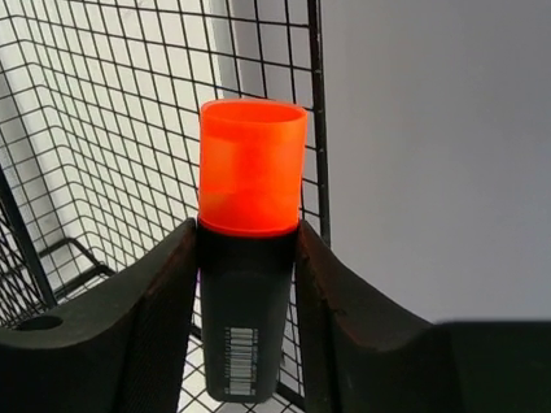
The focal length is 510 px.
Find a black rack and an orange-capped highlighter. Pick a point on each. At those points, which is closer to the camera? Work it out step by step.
Black rack: at (53, 7), depth ≈ 31.2 cm
Orange-capped highlighter: at (253, 140), depth ≈ 11.6 cm
Compare the depths: 11.6 < 31.2
Answer: orange-capped highlighter
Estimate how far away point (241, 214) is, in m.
0.125
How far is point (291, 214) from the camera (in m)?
0.129
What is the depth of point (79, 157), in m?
0.356
